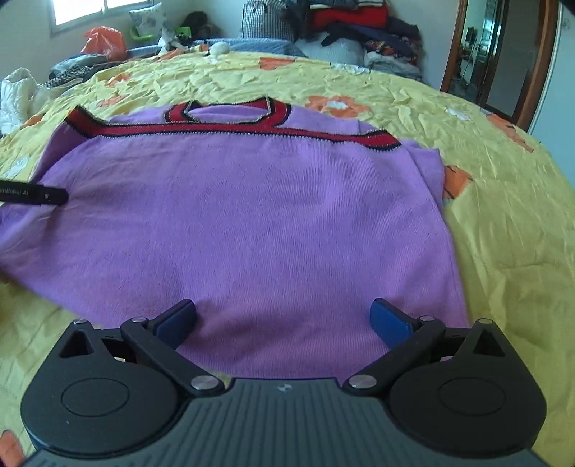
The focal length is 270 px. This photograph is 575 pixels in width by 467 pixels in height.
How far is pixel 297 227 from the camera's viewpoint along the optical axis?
18.9cm

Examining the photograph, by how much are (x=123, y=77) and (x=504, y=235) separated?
32.88 inches

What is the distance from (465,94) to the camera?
274.4 cm

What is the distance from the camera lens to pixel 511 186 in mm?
252

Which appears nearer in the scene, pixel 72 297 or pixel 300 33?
pixel 72 297

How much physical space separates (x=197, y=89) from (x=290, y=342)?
46.1 centimetres

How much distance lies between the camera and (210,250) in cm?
17.3

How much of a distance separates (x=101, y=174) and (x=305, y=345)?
0.263 meters

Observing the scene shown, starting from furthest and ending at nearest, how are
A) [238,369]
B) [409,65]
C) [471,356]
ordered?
[409,65], [238,369], [471,356]

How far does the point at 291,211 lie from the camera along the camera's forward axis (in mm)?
199

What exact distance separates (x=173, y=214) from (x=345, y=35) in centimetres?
201.5

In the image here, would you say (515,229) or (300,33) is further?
(300,33)

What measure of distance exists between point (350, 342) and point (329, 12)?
2067mm

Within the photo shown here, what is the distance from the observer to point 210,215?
19.5 centimetres

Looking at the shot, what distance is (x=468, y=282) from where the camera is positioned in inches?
6.34

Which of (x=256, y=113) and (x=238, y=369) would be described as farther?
(x=256, y=113)

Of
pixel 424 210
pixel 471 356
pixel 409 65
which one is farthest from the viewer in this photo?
pixel 409 65

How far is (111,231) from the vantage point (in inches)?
7.22

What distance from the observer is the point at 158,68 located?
568 mm

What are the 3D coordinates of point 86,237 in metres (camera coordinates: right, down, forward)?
(-0.164, -0.003, 0.178)

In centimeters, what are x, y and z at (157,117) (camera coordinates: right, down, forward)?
(-16.9, -16.4, 30.0)

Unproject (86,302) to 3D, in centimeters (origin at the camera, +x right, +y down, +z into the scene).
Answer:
(-13.3, 4.1, 14.1)

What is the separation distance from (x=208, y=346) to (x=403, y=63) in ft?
6.943
